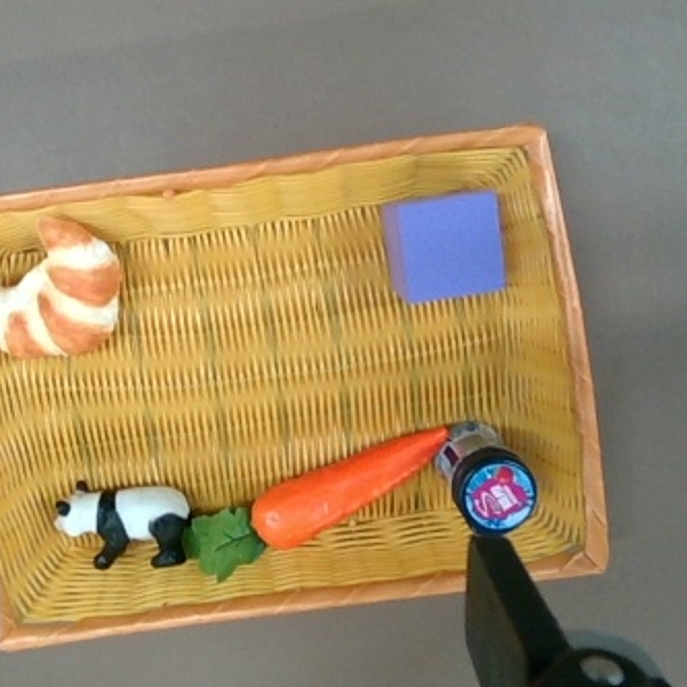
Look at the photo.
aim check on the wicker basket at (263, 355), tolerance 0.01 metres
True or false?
false
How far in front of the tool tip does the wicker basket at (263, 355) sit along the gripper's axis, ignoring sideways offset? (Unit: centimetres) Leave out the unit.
38.6
